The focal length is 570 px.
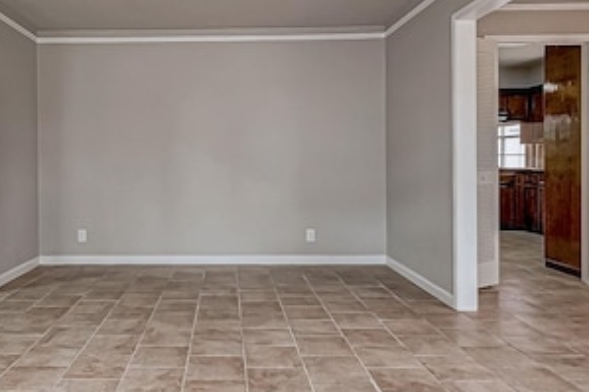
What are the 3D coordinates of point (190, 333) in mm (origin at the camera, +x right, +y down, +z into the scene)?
(-694, 888, 3663)

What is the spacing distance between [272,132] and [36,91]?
2554mm

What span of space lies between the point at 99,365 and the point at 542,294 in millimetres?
3773

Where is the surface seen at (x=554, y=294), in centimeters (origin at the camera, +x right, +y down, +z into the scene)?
(212, 80, 519)

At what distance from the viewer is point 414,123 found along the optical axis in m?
5.24

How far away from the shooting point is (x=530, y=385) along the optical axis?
309cm

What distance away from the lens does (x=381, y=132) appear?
6113 mm

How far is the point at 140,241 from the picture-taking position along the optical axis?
5904mm

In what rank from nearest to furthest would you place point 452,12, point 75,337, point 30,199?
point 75,337 < point 452,12 < point 30,199

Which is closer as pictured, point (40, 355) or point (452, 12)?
point (40, 355)

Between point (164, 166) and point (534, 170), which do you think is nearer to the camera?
point (164, 166)

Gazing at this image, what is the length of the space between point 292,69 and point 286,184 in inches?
47.5

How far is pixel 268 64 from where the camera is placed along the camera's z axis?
234 inches

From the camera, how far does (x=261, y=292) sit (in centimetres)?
487

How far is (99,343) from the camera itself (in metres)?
3.39

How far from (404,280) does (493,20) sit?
2.44 meters

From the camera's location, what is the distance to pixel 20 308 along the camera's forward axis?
4.11 meters

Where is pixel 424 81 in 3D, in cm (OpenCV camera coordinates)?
(107, -99, 500)

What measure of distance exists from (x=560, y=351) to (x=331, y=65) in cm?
347

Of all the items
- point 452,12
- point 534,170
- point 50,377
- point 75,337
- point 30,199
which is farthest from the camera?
point 534,170

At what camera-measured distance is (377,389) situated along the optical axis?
292cm

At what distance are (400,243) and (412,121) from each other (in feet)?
4.05

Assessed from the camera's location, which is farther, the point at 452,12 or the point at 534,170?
the point at 534,170
